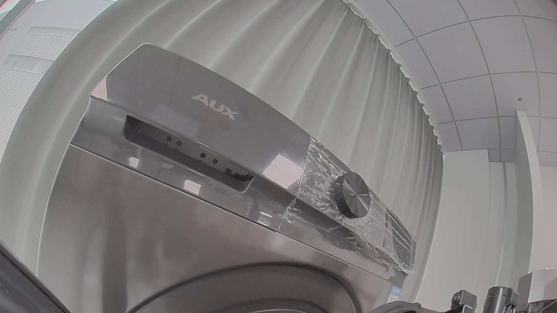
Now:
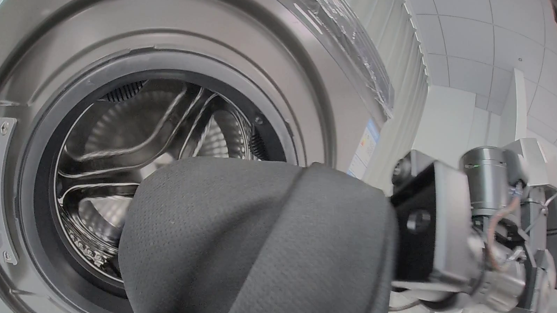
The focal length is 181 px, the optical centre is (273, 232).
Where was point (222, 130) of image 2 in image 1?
hidden
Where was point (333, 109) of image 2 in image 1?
[362, 303]
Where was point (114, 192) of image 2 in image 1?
out of view
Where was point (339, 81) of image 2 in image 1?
[368, 281]
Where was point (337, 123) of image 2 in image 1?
[365, 309]
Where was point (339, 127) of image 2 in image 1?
[367, 310]
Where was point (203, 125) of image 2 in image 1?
hidden
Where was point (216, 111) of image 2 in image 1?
hidden
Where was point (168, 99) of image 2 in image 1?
hidden
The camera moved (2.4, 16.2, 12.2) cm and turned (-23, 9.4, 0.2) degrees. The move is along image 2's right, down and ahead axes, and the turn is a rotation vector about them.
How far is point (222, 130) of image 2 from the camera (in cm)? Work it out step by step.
In image 1: hidden, so can't triangulate
Estimated depth ≈ 41.8 cm
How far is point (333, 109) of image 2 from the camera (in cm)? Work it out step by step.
In image 1: (362, 303)
Lens distortion: too large to triangulate
Estimated depth ≈ 20.5 cm
